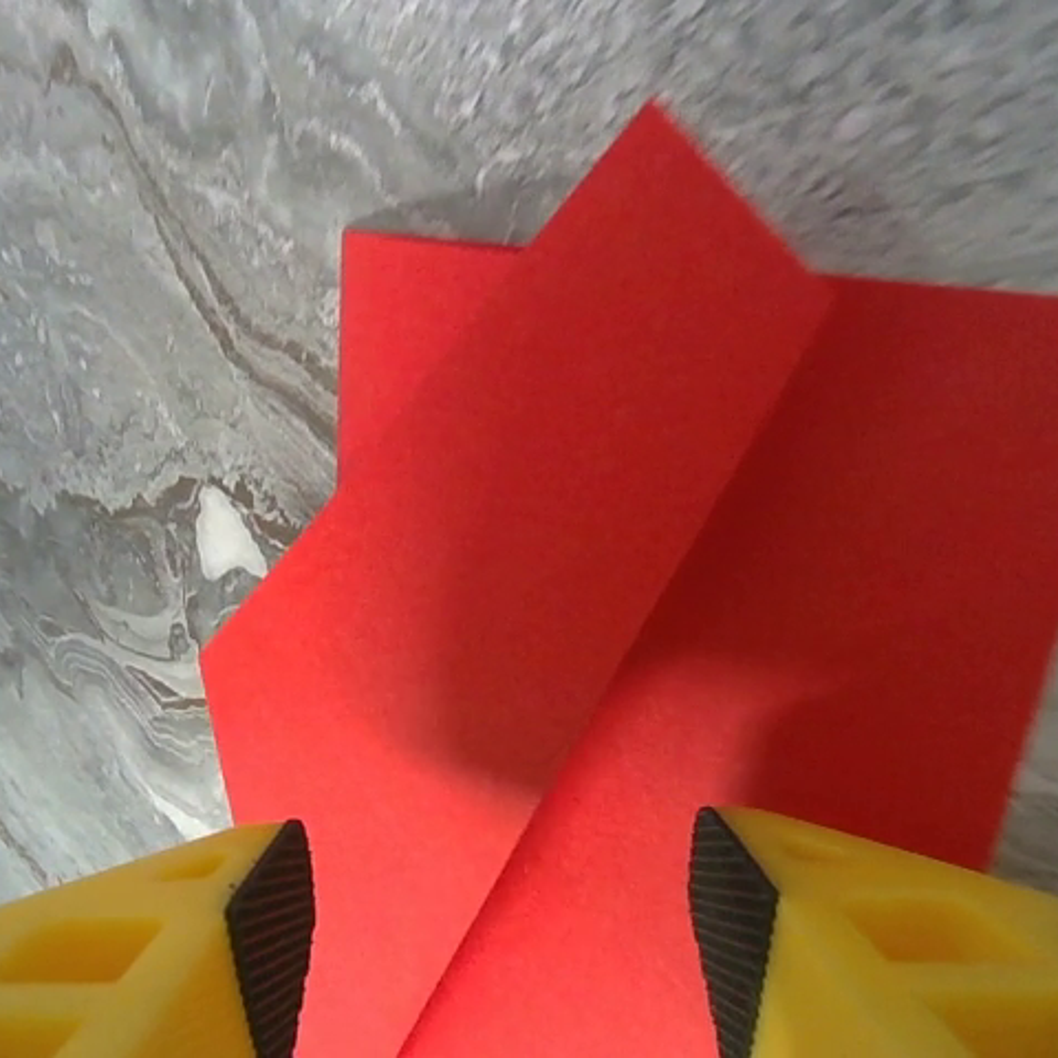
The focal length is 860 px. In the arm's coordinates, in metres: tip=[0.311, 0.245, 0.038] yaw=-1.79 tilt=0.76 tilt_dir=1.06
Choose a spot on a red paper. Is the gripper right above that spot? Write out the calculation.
Red paper: pixel (406, 677)
Spot straight below the gripper: (588, 794)
Error right in the image ≈ -0.020 m
Error up in the image ≈ 0.013 m
Image right, in the arm's axes = (cos(yaw), sin(yaw)) = (cos(-1.79), sin(-1.79)) = (-0.217, -0.976)
Image up, in the arm's axes = (-sin(yaw), cos(yaw)) = (0.976, -0.217)
Move = error right × image right + error up × image up = -0.020 × (-0.217, -0.976) + 0.013 × (0.976, -0.217) = (0.017, 0.017) m
Target = tip + move = (0.311, 0.245) + (0.017, 0.017) = (0.328, 0.262) m
Length of the move = √(0.017² + 0.017²) = 0.024 m
Lined up (within 0.02 m)? 0.024 ≥ 0.02, so no
